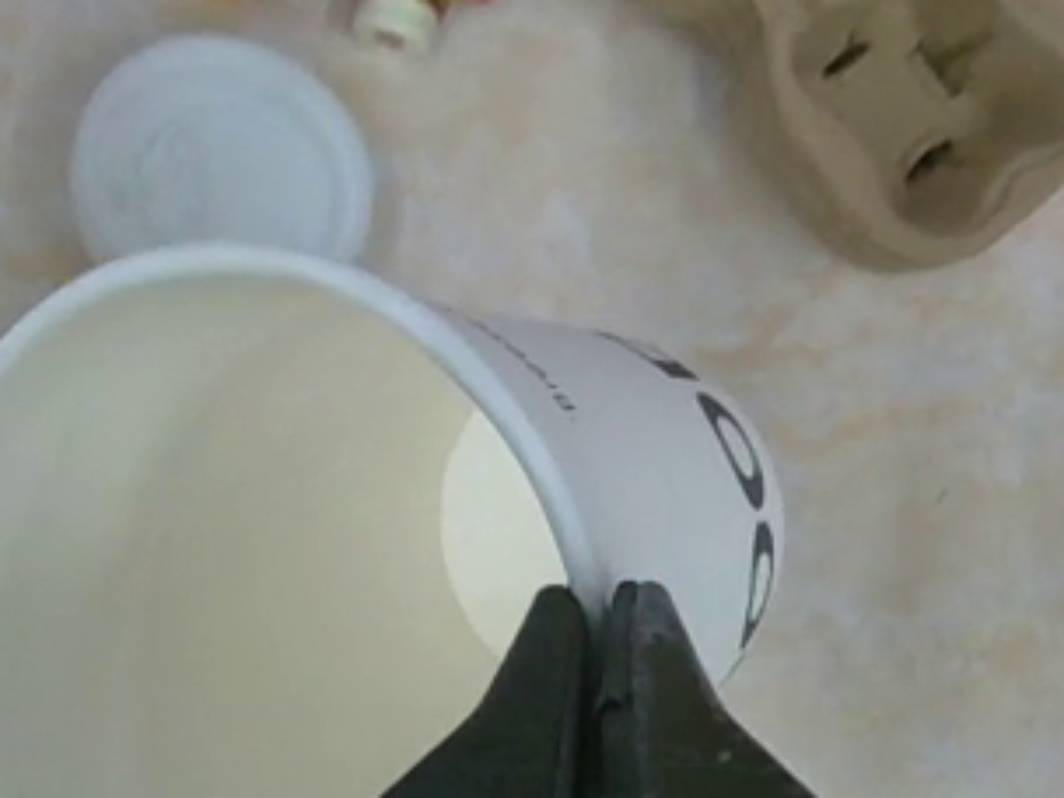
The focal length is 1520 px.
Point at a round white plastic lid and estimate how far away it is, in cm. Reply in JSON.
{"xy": [222, 152], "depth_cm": 48.2}
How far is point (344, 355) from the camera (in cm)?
19.7
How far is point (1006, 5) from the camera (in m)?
0.495
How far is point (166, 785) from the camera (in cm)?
18.7
